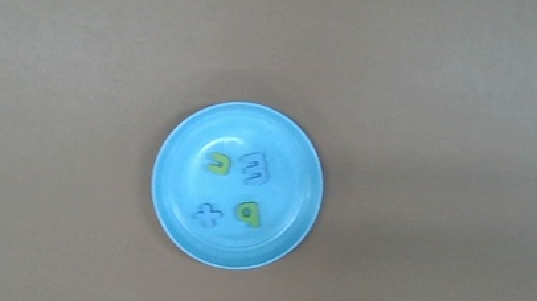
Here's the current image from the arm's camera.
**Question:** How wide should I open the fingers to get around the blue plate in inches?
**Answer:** About 8.0 inches.

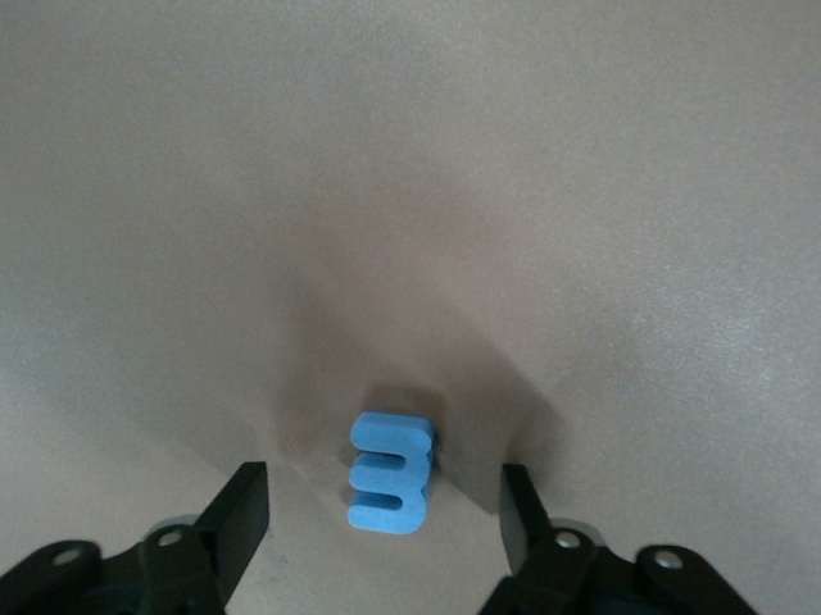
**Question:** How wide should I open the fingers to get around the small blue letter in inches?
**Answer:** About 0.9 inches.

